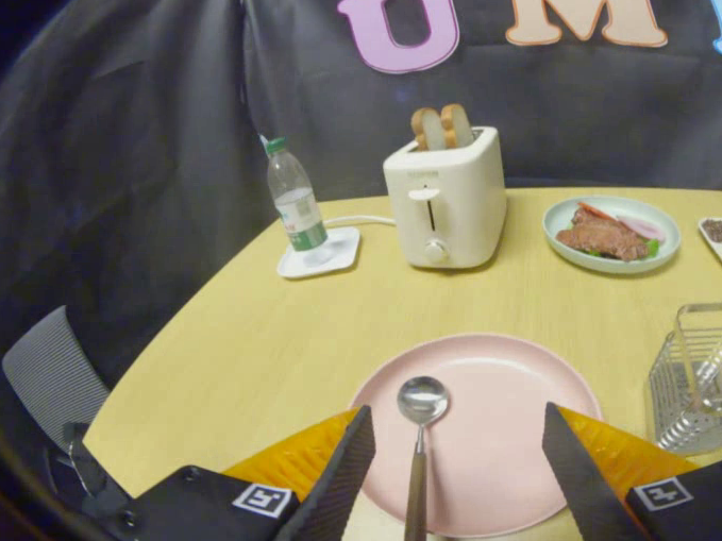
How much distance lies between the plate seen at x=499, y=401 and the dish seen at x=611, y=234, point to point in cm? Roughly is fine. Leave out the unit.
Answer: 29
Of the white coaster seen at x=319, y=255 and the plate seen at x=499, y=401, which has the smaller depth?
Answer: plate
does the table seen at x=254, y=348 sit closer to the lens than the bottle seen at x=296, y=204 does
Return a boolean.
Answer: True
Tell me the distance from the viewpoint to the spoon seen at x=418, y=459. Report lengths in cm. Roughly is fine. Leave out the unit.
Answer: 22
